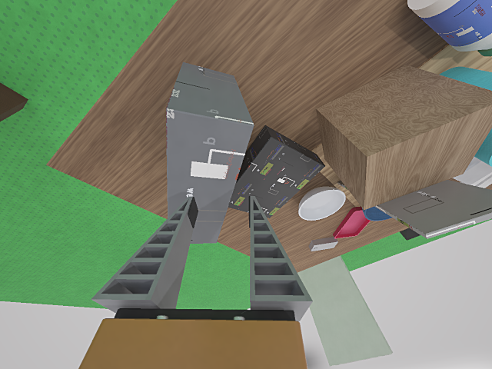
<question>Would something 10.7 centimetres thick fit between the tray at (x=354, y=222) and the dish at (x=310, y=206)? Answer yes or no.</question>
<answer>no</answer>
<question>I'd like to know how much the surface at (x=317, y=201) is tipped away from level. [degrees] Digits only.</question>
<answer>0</answer>
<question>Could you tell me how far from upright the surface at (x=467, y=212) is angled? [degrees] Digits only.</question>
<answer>34</answer>
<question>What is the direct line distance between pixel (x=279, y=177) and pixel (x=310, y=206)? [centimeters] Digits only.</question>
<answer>16.1</answer>
